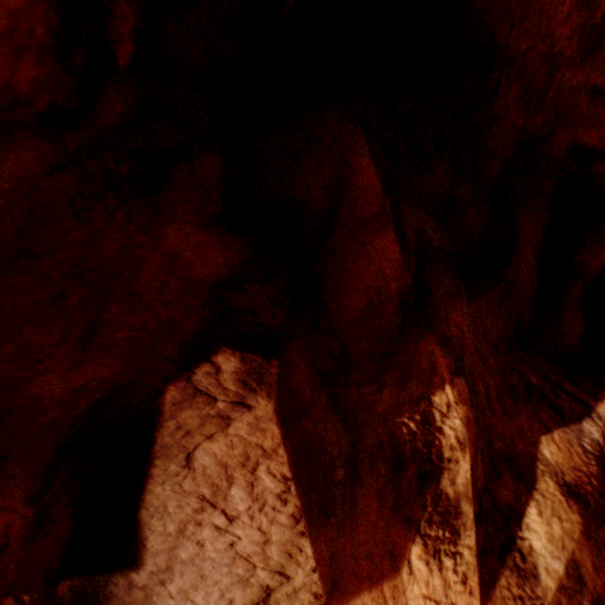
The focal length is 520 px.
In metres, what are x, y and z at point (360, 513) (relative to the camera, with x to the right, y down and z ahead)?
(0.36, 1.28, 3.02)

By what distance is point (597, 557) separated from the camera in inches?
136

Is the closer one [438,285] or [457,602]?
[457,602]

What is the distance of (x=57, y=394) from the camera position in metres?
2.69

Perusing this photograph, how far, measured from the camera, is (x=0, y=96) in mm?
2864

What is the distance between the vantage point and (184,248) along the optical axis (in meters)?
3.12

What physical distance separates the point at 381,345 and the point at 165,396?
1.48m

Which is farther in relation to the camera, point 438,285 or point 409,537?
point 438,285

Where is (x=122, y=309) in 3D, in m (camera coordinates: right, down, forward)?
(-0.90, 0.06, 2.82)

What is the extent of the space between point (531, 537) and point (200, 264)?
2838mm

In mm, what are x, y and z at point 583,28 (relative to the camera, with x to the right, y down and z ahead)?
(3506, -3372, 6425)

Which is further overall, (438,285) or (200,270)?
(438,285)

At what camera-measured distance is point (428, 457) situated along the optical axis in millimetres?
3204

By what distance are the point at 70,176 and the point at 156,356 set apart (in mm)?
1146

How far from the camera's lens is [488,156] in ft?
18.5

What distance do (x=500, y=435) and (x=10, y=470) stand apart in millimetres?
3215

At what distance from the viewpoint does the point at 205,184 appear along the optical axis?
11.4 ft

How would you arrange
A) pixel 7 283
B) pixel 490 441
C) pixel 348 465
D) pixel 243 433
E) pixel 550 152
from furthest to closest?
pixel 550 152, pixel 490 441, pixel 348 465, pixel 7 283, pixel 243 433

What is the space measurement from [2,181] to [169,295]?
999 millimetres

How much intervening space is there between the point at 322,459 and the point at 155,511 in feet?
2.95

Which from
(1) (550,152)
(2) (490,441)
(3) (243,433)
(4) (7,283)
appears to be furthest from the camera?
(1) (550,152)

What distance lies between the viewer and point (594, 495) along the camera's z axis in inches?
144

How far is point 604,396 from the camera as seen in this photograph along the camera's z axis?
174 inches
